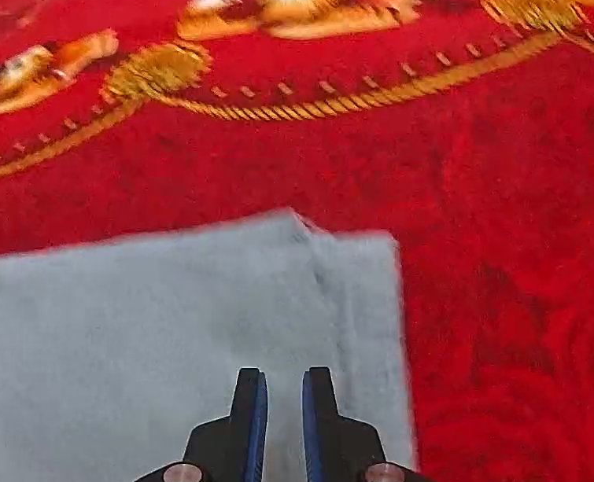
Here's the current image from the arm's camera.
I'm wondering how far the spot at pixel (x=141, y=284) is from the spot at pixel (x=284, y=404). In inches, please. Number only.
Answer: 3.0
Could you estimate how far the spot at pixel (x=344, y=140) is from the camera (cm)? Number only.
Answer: 25.2
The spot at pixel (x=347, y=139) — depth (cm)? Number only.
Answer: 25.2
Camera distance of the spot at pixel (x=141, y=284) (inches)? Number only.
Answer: 7.5
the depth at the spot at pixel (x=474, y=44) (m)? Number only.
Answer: 0.286
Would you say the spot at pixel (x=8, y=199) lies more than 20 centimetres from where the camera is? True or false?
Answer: True
